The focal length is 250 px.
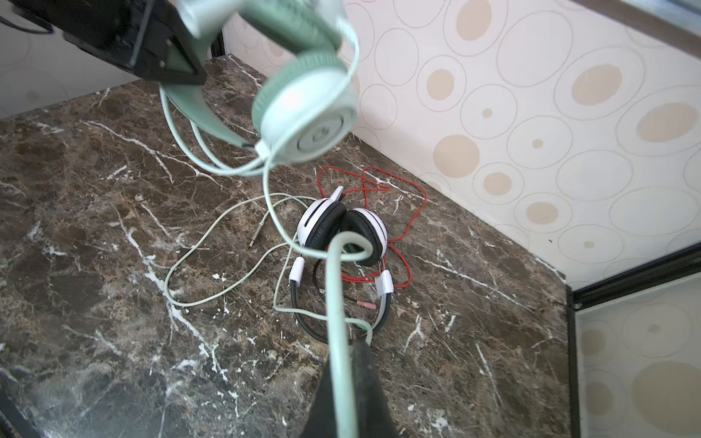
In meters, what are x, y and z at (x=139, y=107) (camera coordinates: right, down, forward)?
(-0.469, -0.224, 0.547)

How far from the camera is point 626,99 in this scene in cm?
39.0

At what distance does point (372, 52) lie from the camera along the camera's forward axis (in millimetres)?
557

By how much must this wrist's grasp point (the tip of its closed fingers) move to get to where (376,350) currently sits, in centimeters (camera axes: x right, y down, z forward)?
(4.3, 15.2, 29.9)

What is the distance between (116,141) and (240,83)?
12.99 inches

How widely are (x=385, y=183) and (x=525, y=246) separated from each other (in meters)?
0.384

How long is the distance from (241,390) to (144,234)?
27.8 cm

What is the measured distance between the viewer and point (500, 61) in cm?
44.8

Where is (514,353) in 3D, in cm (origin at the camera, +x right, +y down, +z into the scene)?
(30.0, 23.7, 44.9)

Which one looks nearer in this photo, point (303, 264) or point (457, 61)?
point (303, 264)

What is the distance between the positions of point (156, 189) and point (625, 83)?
798 mm

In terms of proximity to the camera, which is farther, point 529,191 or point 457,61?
point 529,191

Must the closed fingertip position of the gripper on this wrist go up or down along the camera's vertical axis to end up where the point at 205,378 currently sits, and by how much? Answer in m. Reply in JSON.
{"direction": "down", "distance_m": 0.148}

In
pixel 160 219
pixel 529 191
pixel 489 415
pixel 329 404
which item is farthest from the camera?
pixel 529 191

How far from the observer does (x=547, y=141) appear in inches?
18.77

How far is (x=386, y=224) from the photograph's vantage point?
54.5 centimetres

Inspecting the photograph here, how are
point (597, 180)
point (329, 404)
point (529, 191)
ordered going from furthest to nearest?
point (529, 191) > point (597, 180) > point (329, 404)

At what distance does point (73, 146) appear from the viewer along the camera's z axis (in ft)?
1.486

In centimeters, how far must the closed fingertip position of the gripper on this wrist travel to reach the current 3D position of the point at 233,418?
31.5

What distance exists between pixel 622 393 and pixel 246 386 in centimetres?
63.5

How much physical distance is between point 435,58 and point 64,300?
2.324ft

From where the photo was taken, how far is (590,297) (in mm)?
570

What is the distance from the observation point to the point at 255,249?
43.4 centimetres

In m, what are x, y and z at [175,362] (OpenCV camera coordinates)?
(-0.228, 0.180, 0.320)

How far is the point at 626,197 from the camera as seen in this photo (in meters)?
0.457

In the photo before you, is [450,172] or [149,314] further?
[450,172]

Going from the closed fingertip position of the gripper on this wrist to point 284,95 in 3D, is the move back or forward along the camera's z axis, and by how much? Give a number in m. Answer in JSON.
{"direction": "forward", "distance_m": 0.101}
